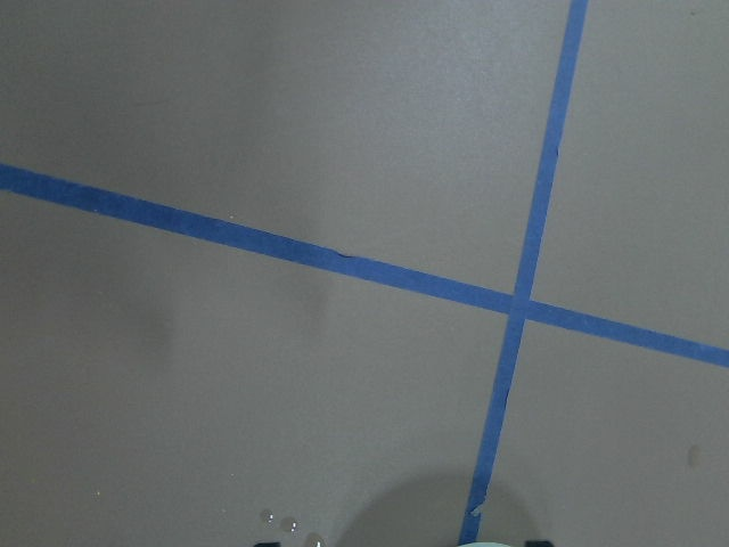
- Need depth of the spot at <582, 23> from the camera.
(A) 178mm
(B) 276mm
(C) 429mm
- (B)
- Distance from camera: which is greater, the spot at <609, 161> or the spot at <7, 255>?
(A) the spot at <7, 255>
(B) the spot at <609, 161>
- (B)
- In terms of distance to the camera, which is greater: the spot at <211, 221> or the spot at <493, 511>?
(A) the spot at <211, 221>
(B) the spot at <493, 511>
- (B)
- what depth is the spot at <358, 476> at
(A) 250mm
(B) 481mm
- (A)
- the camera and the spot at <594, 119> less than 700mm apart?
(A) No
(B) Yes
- (B)
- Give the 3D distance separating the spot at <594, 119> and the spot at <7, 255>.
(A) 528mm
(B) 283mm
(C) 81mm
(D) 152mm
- (B)
